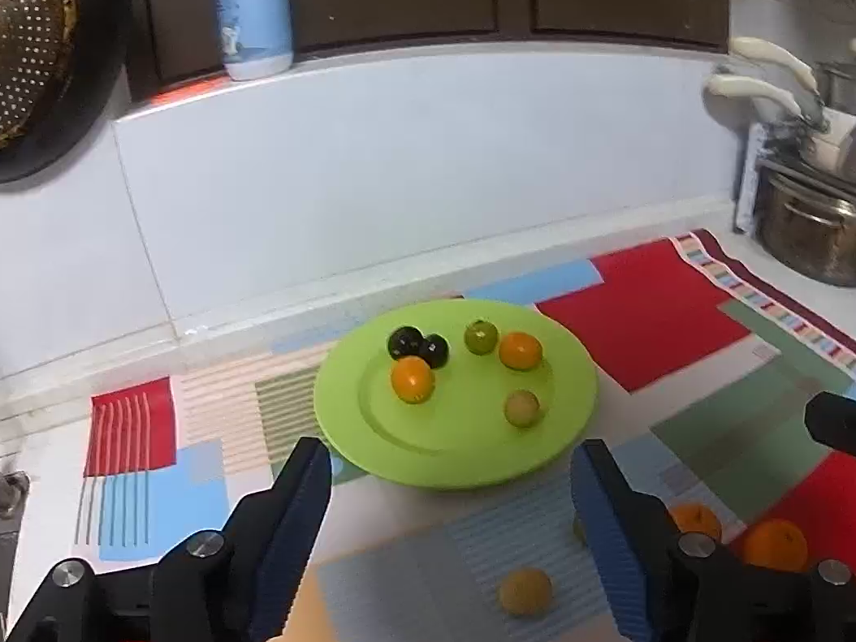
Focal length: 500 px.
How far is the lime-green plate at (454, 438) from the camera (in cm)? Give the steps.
Physical span ≈ 21.4 cm
Edges: (313, 394), (595, 394)
Apparent span = 595 − 313 = 282 px
Depth = focal length × physical span ÷ apparent span = 500 × 21.4 ÷ 282 = 37.9 cm
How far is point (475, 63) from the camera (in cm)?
39.7
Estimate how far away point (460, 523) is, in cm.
29.2
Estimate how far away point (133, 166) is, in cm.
32.2
